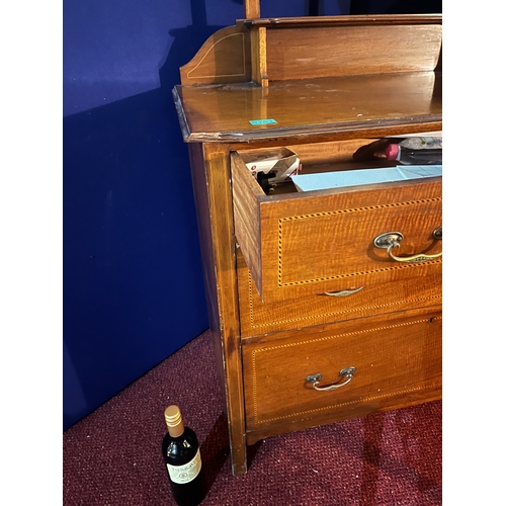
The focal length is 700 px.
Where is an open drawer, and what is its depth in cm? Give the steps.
Location: (334, 225)
Opposite edges: (235, 225), (441, 223)
Apparent span = sqrt((441 - 235)**2 + (225 - 223)**2) = 206 px
True span ~ 40.7 cm
Depth = focal length * true span / apparent span = 700 * 40.7 / 206 = 138.3 cm
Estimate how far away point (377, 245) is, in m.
1.408
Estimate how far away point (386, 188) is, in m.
1.357
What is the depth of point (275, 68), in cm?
201.4
